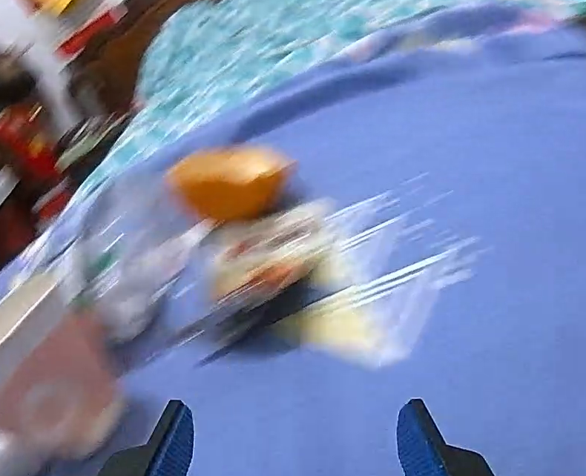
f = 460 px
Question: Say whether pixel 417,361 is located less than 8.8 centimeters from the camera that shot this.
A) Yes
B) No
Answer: B

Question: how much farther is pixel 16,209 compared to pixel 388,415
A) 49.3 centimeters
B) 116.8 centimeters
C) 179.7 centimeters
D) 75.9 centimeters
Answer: C

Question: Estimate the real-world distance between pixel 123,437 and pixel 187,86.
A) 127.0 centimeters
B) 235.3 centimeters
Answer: A

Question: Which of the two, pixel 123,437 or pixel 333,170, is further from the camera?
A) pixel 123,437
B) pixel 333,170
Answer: B

